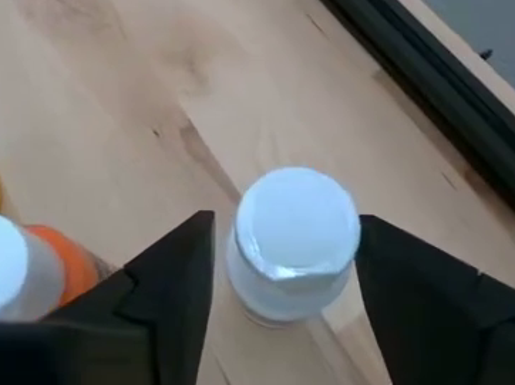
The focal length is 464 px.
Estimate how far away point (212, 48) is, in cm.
23.7
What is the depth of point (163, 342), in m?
0.064
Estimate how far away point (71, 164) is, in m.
0.214
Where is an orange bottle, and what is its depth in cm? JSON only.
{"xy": [3, 268], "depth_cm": 9.7}
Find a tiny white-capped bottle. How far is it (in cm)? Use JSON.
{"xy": [296, 236], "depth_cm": 9.8}
